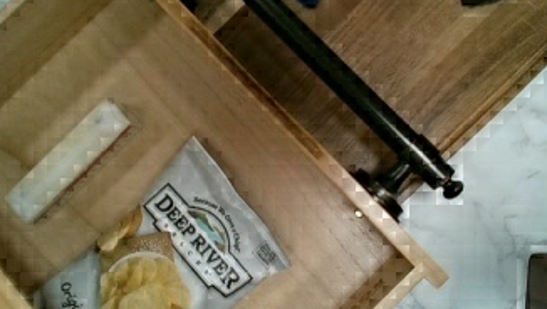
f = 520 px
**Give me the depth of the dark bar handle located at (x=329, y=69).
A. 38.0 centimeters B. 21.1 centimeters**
A

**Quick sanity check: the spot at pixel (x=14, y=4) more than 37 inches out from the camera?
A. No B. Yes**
A

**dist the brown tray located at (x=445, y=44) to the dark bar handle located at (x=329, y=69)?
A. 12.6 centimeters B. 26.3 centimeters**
A

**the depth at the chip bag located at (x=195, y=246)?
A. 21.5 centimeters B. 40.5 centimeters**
B

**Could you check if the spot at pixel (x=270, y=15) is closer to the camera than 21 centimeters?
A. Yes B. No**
B

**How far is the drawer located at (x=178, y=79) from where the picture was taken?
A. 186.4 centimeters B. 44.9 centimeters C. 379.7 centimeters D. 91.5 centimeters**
B

